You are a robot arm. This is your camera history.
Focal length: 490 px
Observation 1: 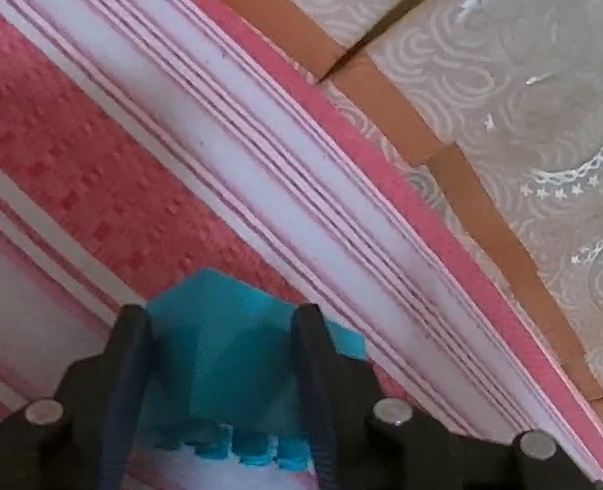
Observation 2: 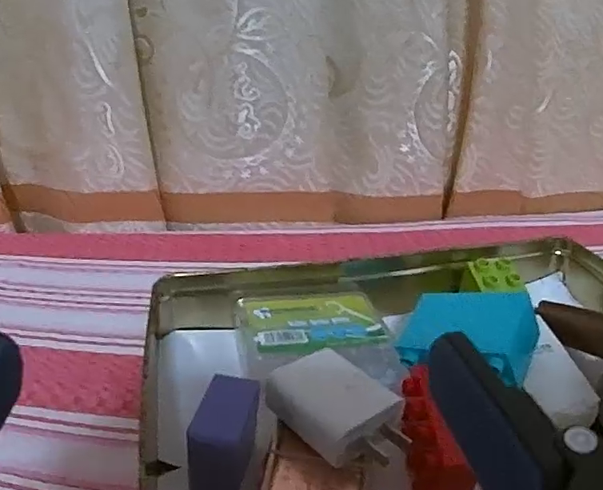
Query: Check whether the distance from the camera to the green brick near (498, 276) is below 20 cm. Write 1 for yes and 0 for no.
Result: 0
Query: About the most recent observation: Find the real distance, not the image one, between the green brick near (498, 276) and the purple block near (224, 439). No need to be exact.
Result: approx 19 cm
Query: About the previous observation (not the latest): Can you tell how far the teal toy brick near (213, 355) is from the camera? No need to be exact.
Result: Roughly 11 cm from the viewpoint.
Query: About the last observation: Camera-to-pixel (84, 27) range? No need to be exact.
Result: The camera is 33 cm from pixel (84, 27).
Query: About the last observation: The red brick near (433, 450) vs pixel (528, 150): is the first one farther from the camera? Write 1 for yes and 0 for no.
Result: 0
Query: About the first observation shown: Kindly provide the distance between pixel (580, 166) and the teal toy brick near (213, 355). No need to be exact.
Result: It's about 32 cm.
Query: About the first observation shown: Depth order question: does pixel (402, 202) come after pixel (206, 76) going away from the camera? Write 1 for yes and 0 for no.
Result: 1
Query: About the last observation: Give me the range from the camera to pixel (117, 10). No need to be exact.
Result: It's 34 cm away.
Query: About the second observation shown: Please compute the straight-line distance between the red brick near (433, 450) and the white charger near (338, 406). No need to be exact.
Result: It comes to 4 cm.
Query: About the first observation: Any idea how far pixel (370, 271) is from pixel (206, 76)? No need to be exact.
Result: roughly 13 cm
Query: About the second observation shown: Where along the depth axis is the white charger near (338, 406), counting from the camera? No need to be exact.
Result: Depth: 18 cm.
